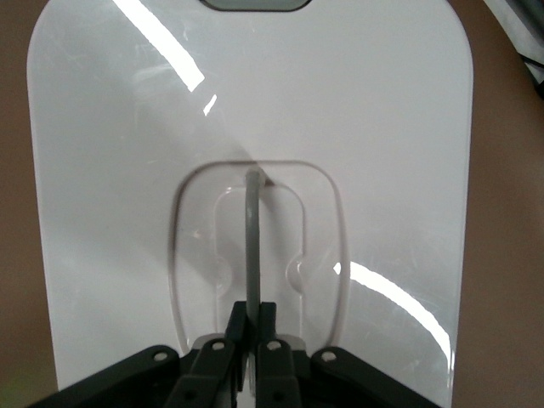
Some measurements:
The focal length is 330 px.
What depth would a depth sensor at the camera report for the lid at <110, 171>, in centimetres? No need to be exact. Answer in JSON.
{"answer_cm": 16}
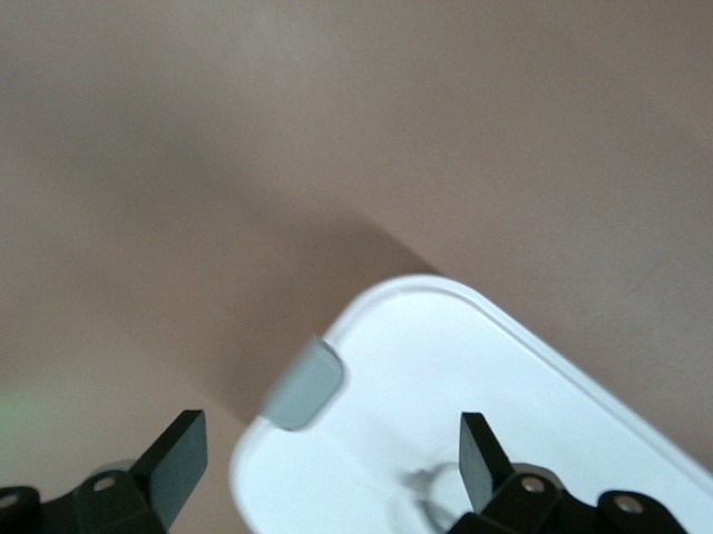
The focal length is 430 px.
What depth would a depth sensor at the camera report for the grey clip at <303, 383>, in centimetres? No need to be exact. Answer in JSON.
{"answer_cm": 27}
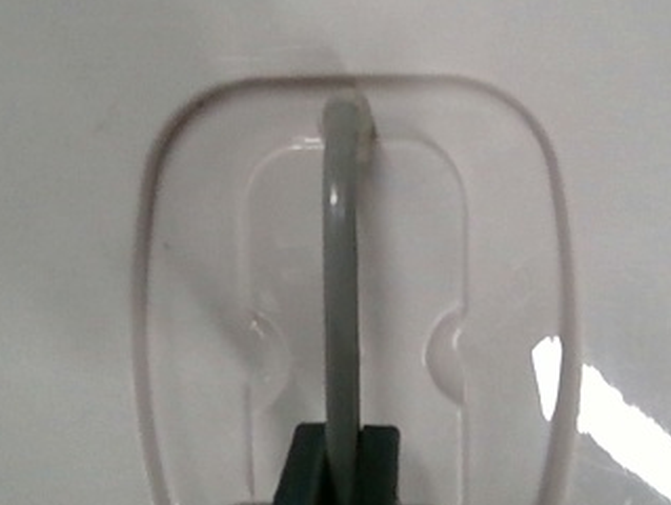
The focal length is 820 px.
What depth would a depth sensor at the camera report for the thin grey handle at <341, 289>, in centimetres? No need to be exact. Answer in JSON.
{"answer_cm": 16}
